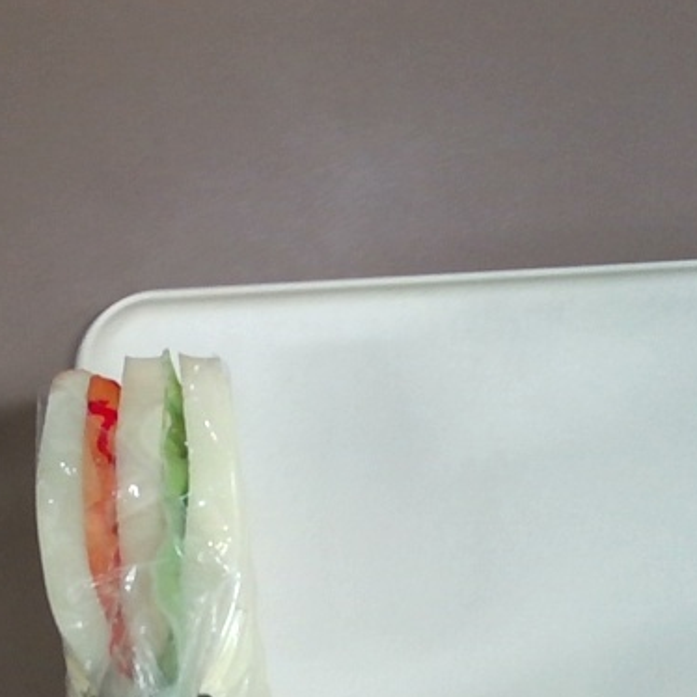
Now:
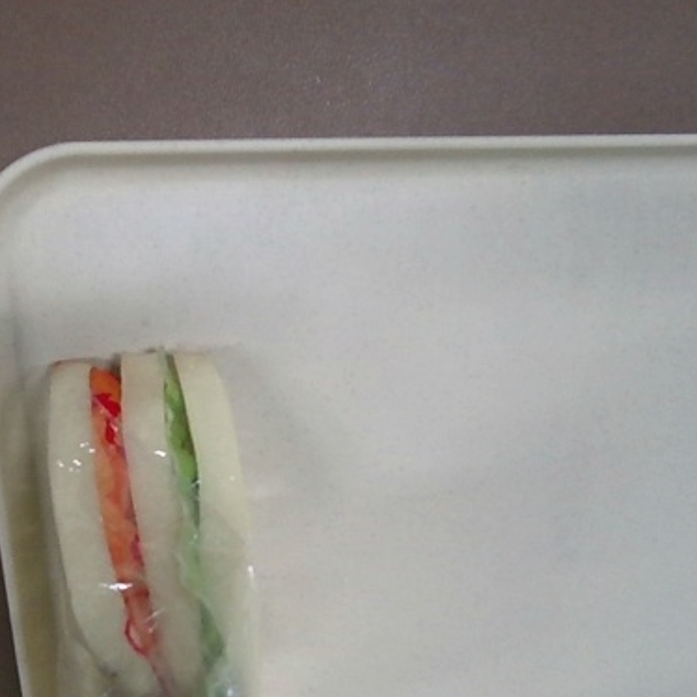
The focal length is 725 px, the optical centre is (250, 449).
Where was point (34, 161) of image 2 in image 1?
[124, 303]
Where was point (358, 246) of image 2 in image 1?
[327, 348]
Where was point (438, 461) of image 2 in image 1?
[390, 490]
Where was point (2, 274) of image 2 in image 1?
[98, 375]
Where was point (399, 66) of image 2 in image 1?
[348, 234]
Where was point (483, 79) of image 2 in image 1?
[403, 240]
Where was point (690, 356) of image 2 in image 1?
[562, 413]
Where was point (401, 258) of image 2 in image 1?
[356, 354]
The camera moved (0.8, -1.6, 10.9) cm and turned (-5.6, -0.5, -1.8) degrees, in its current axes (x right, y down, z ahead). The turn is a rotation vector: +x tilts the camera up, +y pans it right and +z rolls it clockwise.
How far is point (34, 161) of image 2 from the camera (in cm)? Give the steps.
In image 1: (124, 303)
Lens distortion: small
Without the rotation = (124, 303) rotated by (5.6, 0.5, 1.8) degrees = (133, 224)
Disparity in x = 133 − 34 = 99 px
Pixels from centre = 133 − 250 = -117 px
Depth = (focal length × move right − pixels from centre × move ahead) ÷ disparity = (725 × 0.8 − (-117) × 10.9) ÷ 99 = (580 − (-1275.3)) ÷ 99 = 1855.3 ÷ 99 = 18.7 cm
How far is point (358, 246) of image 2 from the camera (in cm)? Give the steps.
In image 1: (327, 348)
Lens distortion: small
Without the rotation = (327, 348) rotated by (5.6, 0.5, 1.8) degrees = (339, 277)
Disparity in y = 277 − 246 = 31 px
Pixels from centre = 277 − 449 = -172 px
Depth = (focal length × move down − pixels from centre × move ahead) ÷ disparity = (725 × (-1.6) − (-172) × 10.9) ÷ 31 = (-1160 − (-1874.8)) ÷ 31 = 714.8 ÷ 31 = 23.1 cm
